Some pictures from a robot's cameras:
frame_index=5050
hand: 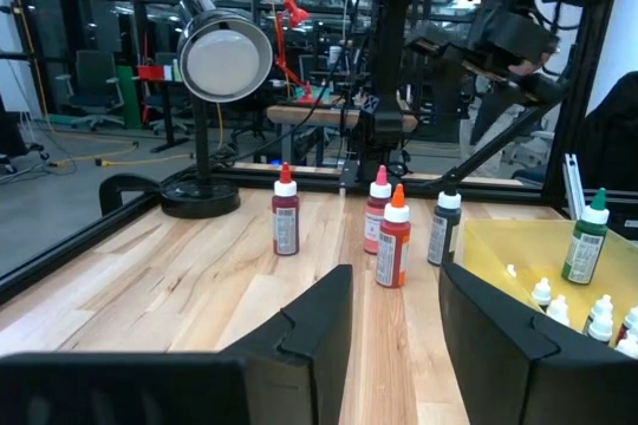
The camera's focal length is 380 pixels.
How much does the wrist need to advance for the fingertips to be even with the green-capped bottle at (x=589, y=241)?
32.7 cm
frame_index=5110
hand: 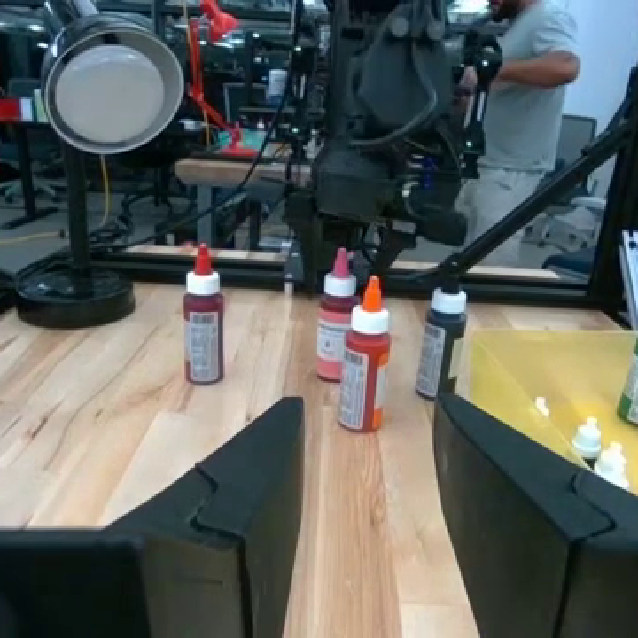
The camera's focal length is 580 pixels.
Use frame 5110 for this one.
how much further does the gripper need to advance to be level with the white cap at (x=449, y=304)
35.8 cm
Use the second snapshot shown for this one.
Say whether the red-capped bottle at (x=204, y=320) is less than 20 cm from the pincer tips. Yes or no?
No
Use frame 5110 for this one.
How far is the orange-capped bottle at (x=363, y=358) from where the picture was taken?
42.6 cm
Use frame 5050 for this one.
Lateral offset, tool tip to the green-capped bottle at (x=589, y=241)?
26.0 cm to the right
